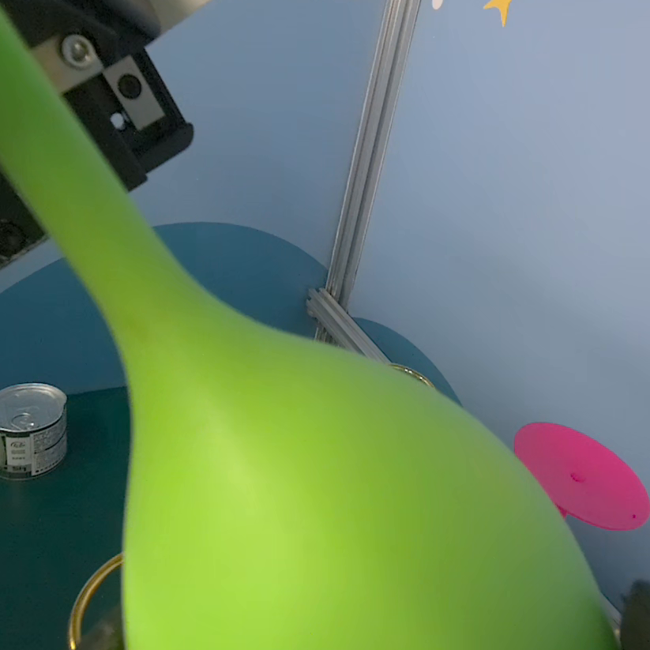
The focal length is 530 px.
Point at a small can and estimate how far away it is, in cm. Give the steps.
Location: (22, 411)
Edges: (21, 384), (33, 477)
Size in pixels = sqrt((33 - 21)^2 + (477 - 384)^2) = 94 px
Physical size: about 9.5 cm
Depth = focal length * physical size / size in pixels = 530 * 9.5 / 94 = 53.6 cm
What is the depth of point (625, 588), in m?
0.53
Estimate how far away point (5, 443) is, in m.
0.54
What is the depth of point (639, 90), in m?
0.49
